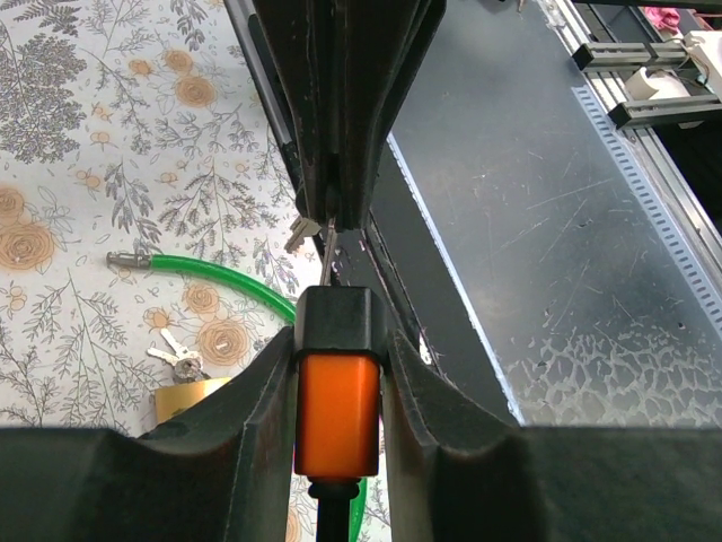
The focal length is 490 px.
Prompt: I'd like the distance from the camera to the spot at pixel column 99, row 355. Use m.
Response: Approximately 0.358 meters

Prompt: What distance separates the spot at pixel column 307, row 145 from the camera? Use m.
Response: Approximately 0.133 meters

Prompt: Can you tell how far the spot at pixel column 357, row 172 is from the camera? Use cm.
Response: Approximately 13.7 centimeters

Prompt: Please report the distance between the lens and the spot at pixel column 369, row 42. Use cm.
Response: Approximately 11.0 centimeters

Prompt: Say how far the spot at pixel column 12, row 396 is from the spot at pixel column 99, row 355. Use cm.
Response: Approximately 6.0 centimeters

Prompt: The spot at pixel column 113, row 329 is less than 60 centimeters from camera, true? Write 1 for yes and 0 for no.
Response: 1

